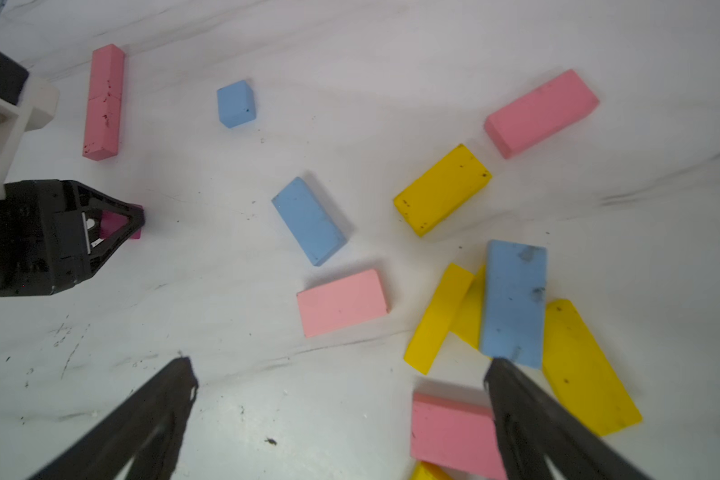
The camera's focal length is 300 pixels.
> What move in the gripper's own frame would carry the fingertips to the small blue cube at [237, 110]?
9.0 cm left, then 4.0 cm up, then 21.1 cm forward
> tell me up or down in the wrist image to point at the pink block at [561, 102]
up
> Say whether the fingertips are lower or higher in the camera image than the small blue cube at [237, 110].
lower
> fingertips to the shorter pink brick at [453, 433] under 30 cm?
yep
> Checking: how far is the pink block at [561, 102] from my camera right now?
19.9 cm
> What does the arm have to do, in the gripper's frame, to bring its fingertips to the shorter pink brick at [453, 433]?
6.6 cm right, then 9.8 cm down, then 3.9 cm forward
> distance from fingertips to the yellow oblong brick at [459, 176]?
15.4 cm
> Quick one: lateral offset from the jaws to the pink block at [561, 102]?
14.7 cm right
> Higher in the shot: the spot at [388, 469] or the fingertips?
the fingertips
